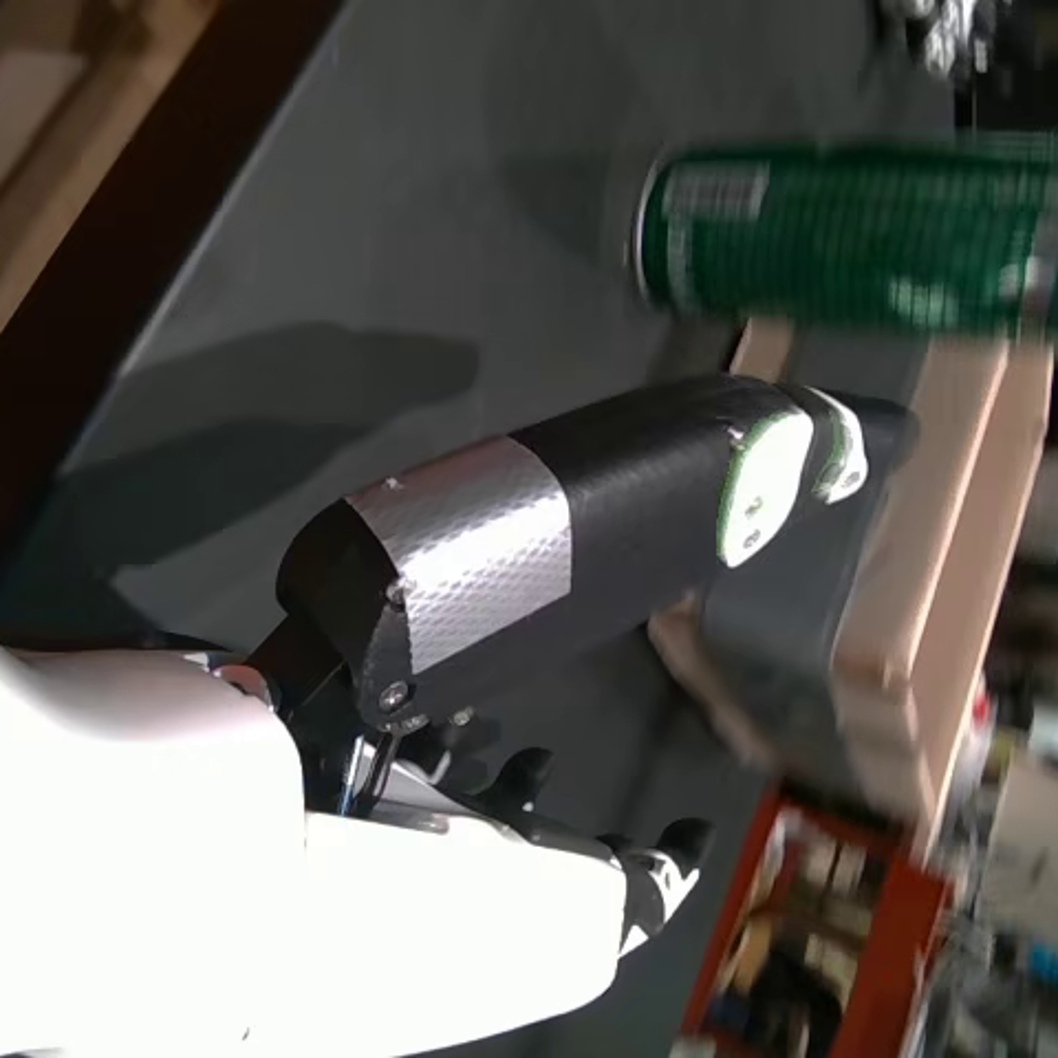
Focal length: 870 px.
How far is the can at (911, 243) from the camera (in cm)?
21.2
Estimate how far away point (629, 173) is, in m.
0.235
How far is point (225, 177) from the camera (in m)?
0.138
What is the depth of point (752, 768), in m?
0.457
